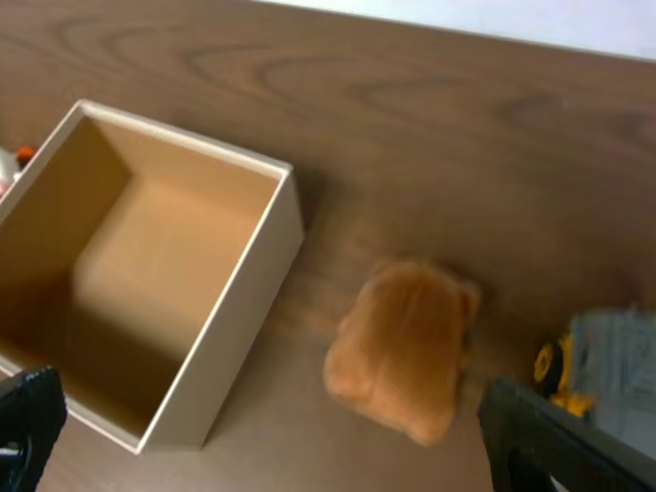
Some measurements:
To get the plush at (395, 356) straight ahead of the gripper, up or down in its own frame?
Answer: down
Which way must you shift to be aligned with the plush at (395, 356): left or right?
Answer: right
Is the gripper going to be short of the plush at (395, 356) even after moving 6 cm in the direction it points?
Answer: yes
